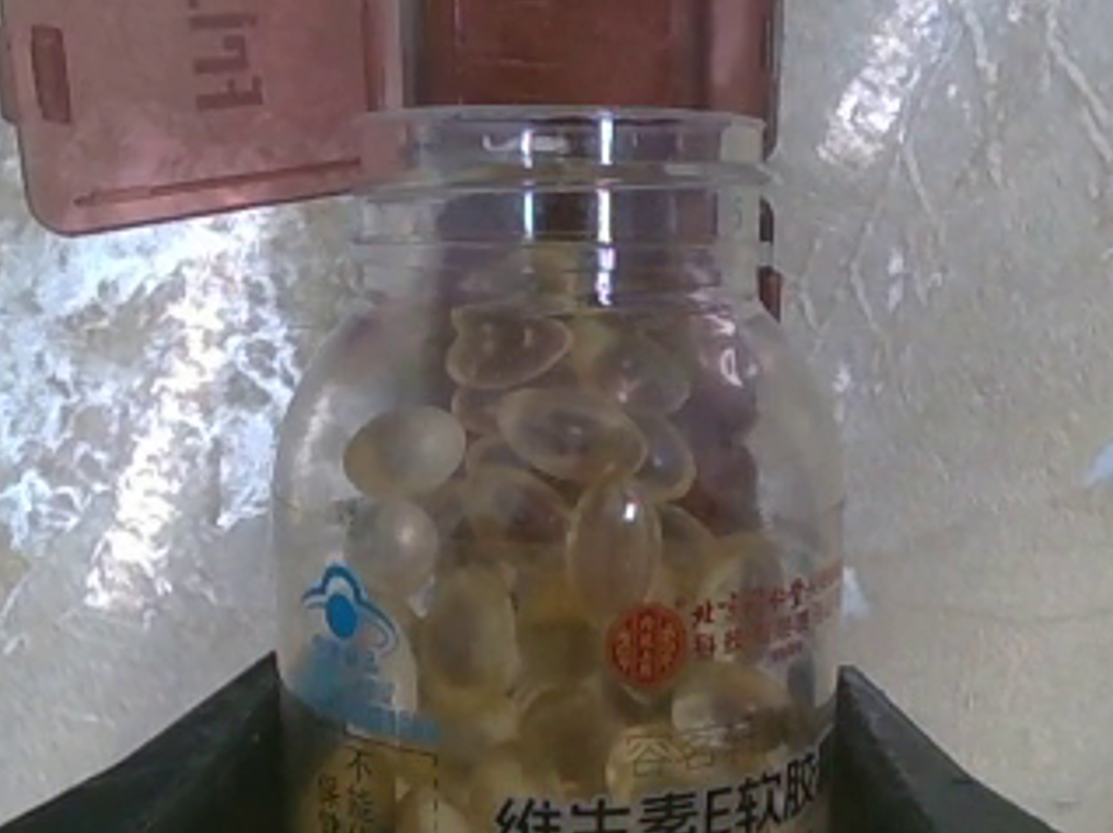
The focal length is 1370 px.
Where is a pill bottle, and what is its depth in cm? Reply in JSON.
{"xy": [561, 495], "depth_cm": 10.5}
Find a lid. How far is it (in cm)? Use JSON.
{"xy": [194, 57], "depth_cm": 12.5}
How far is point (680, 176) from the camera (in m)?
0.109
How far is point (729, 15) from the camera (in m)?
0.143
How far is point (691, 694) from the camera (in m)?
0.106
